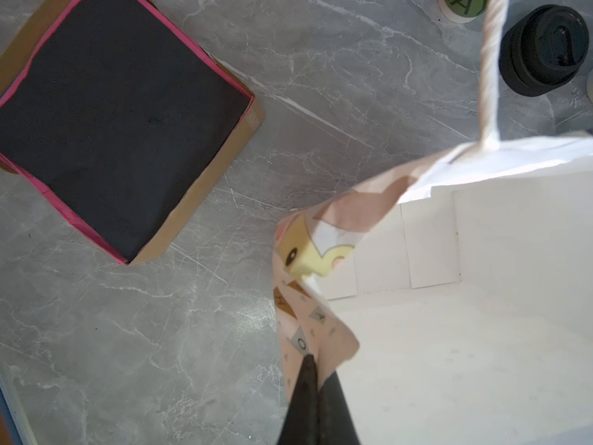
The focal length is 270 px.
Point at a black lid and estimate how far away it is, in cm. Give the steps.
Pixel: (545, 45)
Edges: (521, 20), (568, 81)
Span in pixels = √((568 - 521)² + (81 - 20)²) = 77 px
Real span ≈ 8.7 cm
Distance = focal length × real span / span in pixels = 270 × 8.7 / 77 = 30.5 cm
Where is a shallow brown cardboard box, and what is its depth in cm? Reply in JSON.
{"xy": [16, 55], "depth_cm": 25.9}
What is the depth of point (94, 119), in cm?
27.1
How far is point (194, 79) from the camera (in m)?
0.279
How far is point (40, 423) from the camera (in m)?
0.320
